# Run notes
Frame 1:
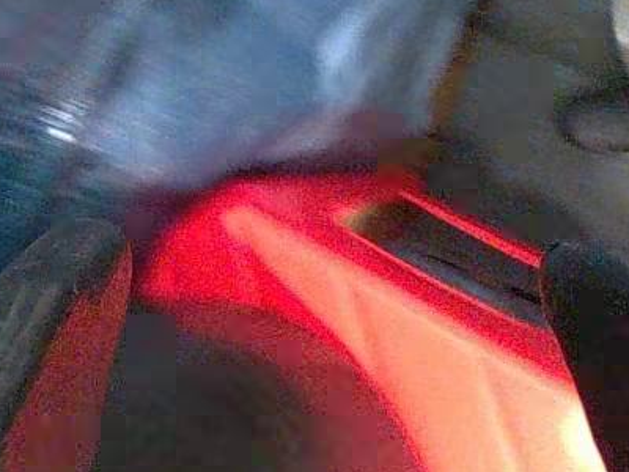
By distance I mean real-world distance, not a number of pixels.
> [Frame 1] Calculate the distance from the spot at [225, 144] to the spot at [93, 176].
7.9 centimetres.
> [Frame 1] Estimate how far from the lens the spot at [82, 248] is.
8.4 centimetres.
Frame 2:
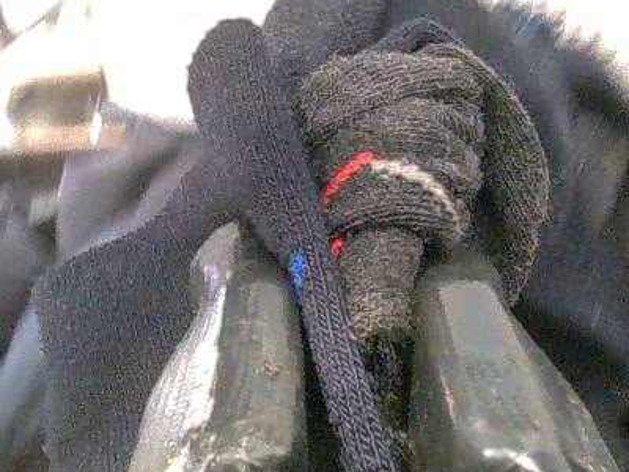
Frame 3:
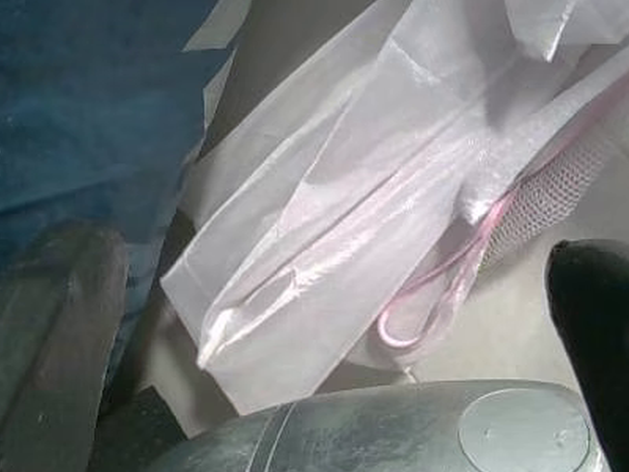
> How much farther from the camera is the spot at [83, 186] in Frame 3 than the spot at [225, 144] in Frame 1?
11.1 centimetres.
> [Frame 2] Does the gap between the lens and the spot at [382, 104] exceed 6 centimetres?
Yes.
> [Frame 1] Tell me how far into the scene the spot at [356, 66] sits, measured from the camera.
40.8 centimetres.
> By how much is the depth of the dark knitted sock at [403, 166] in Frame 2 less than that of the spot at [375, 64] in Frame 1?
34.7 centimetres.
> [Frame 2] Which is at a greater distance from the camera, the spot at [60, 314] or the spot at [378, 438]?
The spot at [60, 314].
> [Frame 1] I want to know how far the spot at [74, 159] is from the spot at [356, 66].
21.1 centimetres.
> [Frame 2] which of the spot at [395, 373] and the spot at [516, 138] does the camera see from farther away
The spot at [516, 138].
